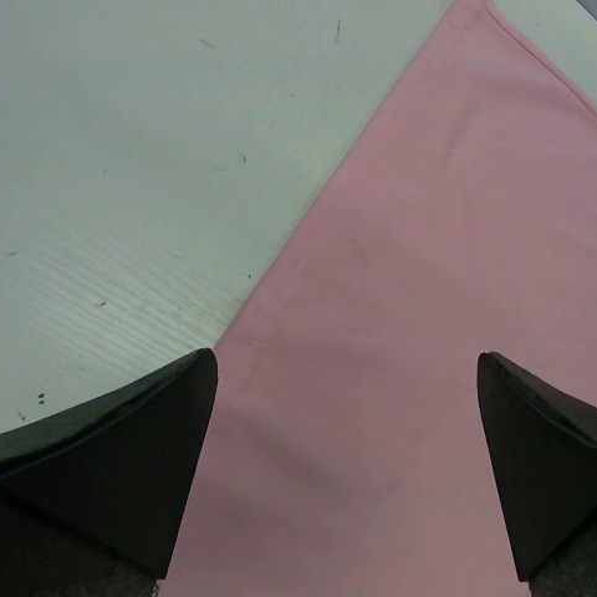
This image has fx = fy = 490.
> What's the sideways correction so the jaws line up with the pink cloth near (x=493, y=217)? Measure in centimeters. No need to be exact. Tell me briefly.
About 9cm to the right.
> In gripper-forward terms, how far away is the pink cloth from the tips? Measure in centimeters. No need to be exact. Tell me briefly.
18cm along the approach axis.
